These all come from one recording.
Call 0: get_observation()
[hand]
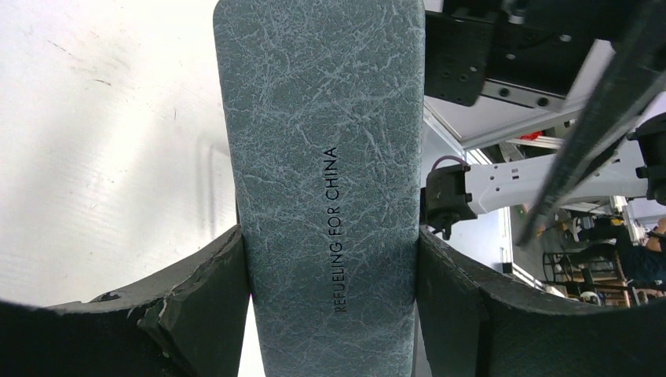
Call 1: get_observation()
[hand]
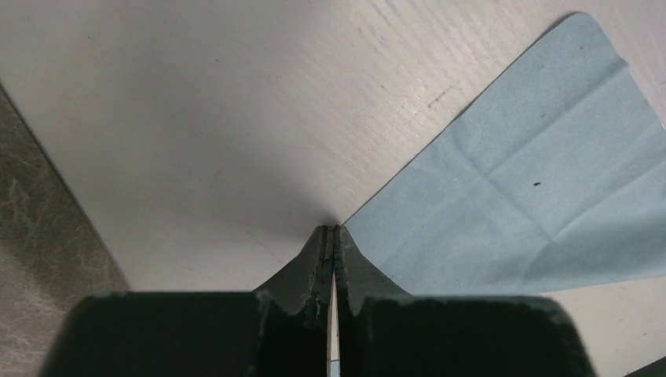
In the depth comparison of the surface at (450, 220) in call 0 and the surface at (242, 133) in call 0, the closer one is the surface at (242, 133) in call 0.
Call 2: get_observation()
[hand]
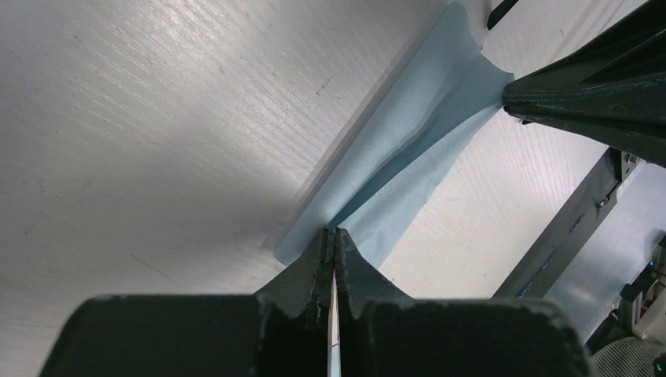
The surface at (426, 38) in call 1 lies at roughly four inches from the camera.
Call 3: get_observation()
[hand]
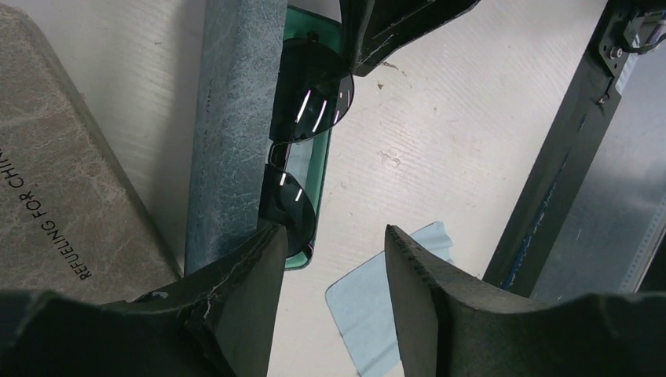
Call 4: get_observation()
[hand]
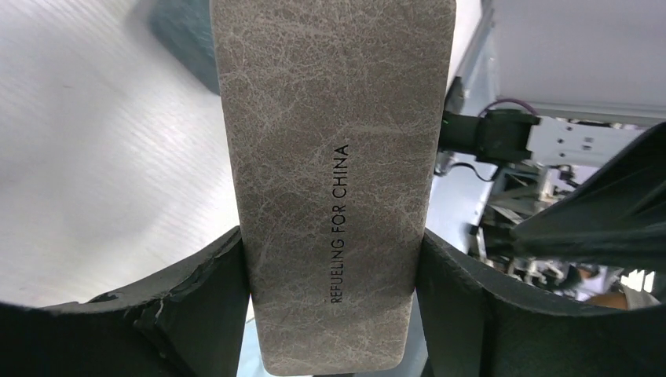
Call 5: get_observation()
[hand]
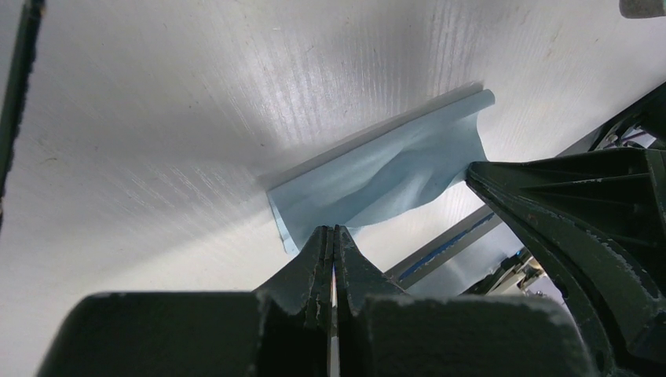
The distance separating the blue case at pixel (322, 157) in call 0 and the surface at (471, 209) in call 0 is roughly seventeen inches.
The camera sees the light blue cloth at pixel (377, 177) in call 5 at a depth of seven inches.
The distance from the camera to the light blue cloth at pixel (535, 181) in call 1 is six inches.
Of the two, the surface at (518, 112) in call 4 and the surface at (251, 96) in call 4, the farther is the surface at (518, 112) in call 4.
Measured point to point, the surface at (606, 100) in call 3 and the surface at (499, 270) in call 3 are ten inches apart.
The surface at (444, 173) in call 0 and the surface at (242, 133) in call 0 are seventeen inches apart.
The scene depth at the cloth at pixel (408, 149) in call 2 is seven inches.
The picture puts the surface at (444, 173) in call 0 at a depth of twenty inches.
